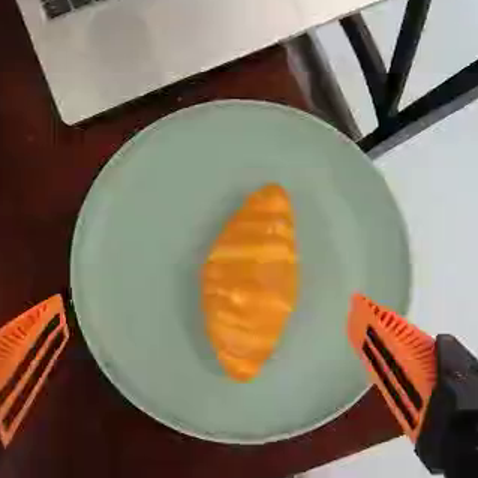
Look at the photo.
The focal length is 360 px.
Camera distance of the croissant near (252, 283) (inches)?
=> 9.2 inches
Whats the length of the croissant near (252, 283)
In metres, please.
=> 0.131 metres
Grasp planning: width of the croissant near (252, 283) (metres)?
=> 0.066 metres
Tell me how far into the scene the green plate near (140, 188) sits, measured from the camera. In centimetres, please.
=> 27.8 centimetres
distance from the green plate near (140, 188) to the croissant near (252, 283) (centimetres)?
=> 11.6 centimetres
